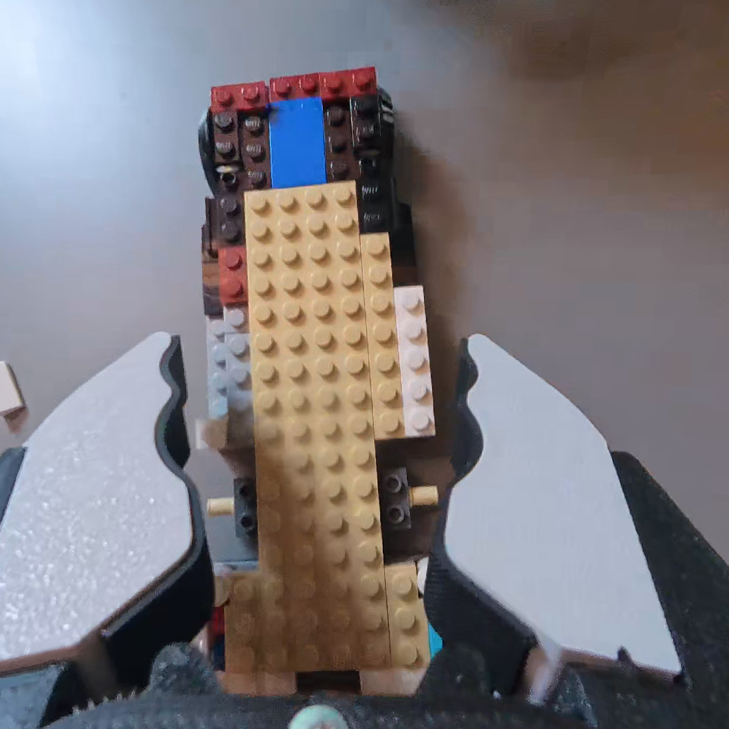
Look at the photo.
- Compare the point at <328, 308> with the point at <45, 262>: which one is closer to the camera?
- The point at <328, 308>
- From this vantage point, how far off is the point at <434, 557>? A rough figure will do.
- Around 7 cm
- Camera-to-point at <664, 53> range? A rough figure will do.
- Around 18 cm
